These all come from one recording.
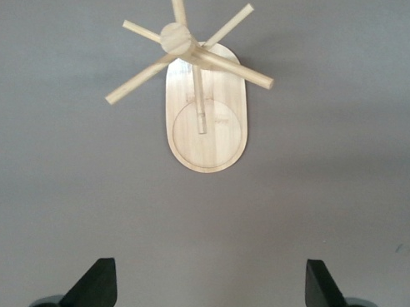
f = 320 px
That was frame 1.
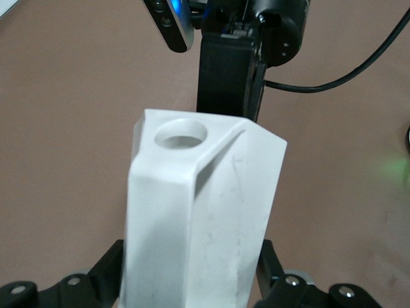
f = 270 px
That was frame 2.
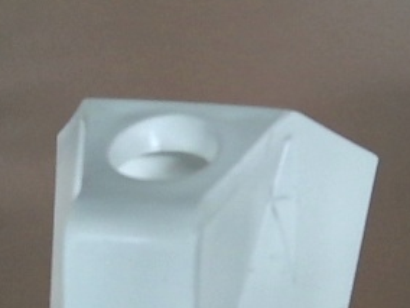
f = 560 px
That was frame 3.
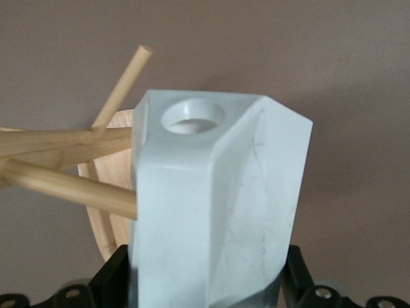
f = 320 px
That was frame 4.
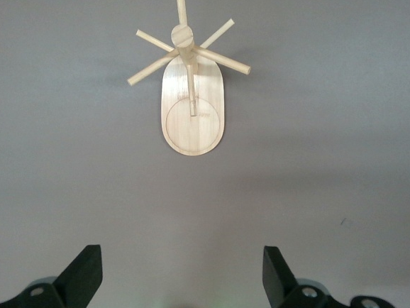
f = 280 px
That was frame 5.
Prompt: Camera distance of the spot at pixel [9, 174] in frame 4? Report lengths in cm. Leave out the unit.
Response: 12.5

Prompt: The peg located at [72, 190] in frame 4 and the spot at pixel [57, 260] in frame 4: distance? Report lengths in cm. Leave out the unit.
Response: 33.3

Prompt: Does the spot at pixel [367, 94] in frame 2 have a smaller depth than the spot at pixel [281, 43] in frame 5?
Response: no

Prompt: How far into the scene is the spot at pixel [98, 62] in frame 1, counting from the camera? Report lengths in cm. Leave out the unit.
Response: 55.6

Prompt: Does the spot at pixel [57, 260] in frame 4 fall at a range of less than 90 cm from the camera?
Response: yes

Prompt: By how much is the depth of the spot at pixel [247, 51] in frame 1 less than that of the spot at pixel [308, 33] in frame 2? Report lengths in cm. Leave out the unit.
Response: 16.5

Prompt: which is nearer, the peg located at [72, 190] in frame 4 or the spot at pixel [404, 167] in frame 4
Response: peg located at [72, 190] in frame 4

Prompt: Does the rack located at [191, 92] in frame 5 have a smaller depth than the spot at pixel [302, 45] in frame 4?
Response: no

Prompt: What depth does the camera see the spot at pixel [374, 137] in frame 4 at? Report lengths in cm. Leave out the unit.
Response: 38.8

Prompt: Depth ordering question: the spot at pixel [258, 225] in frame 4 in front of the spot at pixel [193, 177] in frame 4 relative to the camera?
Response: no

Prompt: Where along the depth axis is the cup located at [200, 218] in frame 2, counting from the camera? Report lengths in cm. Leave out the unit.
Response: 11.4

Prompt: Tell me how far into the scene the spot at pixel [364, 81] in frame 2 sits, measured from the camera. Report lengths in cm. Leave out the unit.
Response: 70.4

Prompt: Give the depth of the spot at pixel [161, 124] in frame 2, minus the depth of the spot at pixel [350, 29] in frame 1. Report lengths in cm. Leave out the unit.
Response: -39.8

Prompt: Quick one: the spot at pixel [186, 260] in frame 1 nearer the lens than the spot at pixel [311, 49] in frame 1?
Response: no

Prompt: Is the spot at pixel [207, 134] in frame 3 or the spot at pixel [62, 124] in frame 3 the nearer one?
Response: spot at pixel [207, 134] in frame 3

